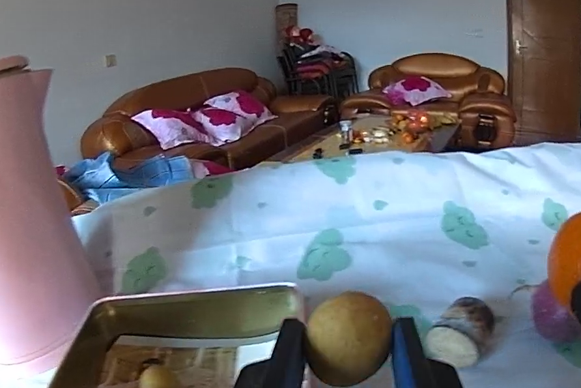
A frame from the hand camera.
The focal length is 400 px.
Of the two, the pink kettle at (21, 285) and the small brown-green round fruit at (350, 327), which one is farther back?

the pink kettle

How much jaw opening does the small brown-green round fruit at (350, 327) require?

2.3 cm

